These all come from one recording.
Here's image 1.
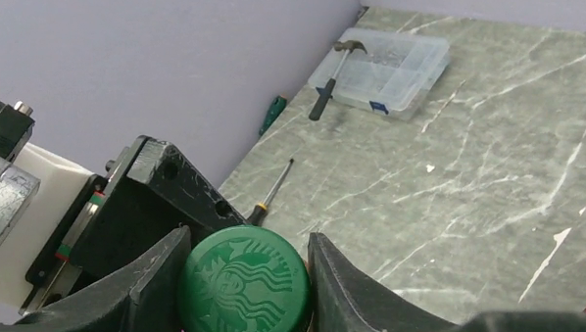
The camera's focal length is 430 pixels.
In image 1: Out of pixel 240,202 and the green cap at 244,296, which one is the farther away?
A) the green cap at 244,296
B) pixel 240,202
B
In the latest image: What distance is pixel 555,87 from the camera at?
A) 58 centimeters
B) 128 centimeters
A
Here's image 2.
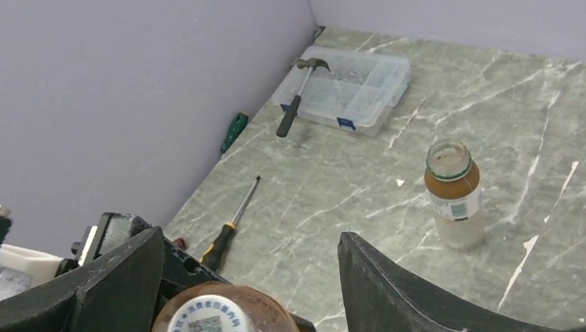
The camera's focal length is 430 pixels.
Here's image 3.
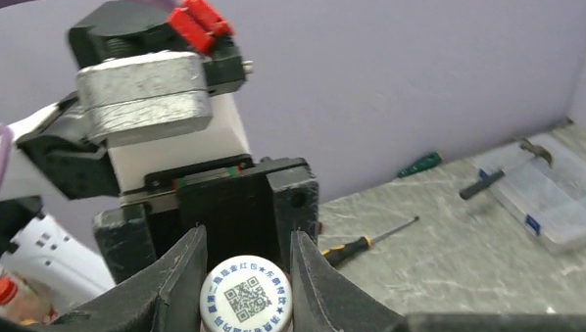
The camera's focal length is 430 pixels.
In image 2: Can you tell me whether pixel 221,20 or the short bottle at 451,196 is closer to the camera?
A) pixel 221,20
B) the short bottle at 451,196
B
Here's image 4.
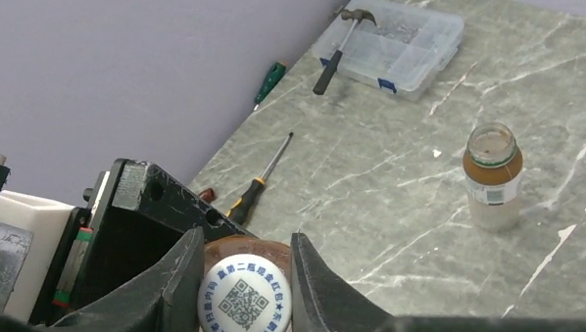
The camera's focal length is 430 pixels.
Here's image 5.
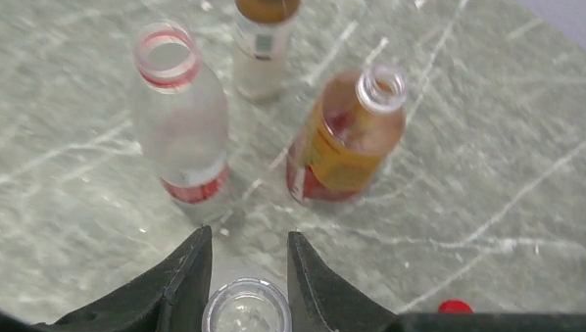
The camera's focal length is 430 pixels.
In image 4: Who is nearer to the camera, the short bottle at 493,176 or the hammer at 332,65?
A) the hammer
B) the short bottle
B
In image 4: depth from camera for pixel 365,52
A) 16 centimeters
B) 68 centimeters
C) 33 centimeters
B
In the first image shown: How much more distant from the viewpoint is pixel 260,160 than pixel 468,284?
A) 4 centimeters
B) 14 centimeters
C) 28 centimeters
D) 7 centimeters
C
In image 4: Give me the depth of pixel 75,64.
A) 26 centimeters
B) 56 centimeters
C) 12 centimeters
B
